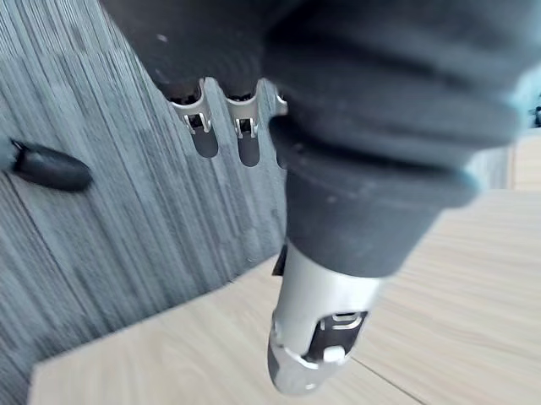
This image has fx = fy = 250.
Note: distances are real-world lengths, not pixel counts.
A straight line from the point at (8, 43) to the point at (90, 21) would be 13.8 cm long.
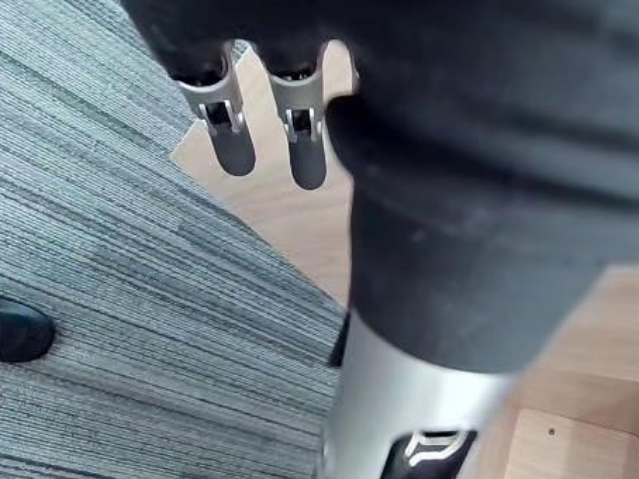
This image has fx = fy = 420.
A straight line from the point at (428, 257) to the point at (0, 414) would be 60.5 cm long.
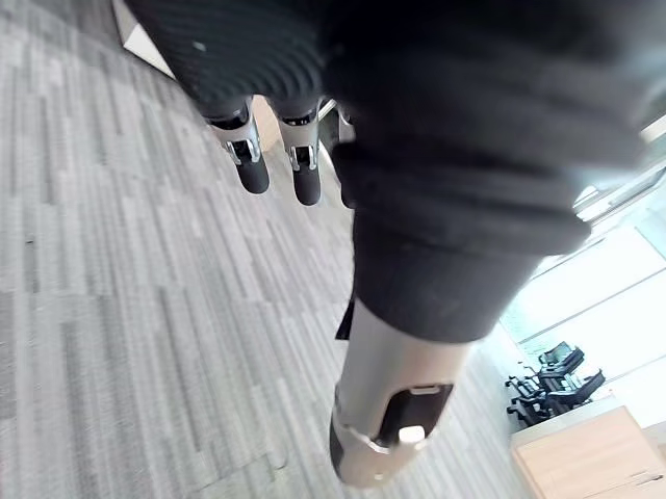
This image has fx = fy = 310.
A straight line from the point at (212, 256) to the point at (358, 123) would be 107.3 cm long.
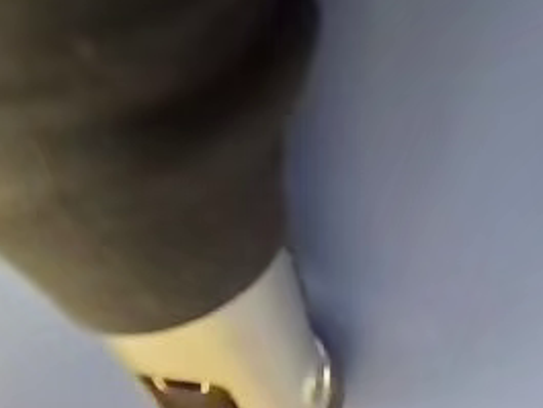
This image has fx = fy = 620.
A straight line from the point at (191, 62) to the point at (23, 341) would be 8.0 cm long.
